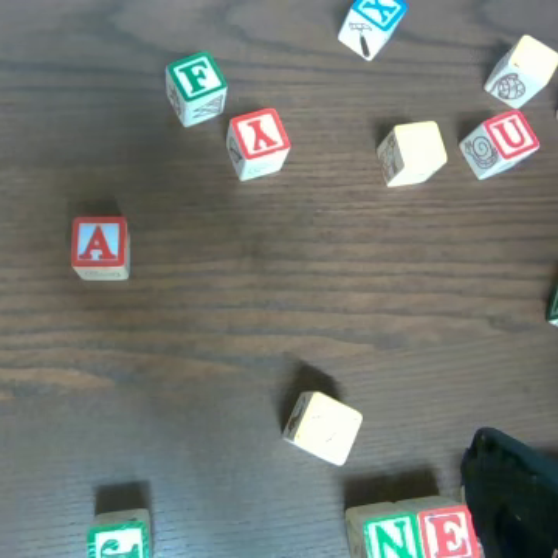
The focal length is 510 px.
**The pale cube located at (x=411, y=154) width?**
3.9 cm

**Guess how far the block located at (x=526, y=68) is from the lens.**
34.1 cm

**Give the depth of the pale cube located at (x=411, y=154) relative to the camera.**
31.6 cm

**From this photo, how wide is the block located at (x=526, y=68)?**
3.4 cm

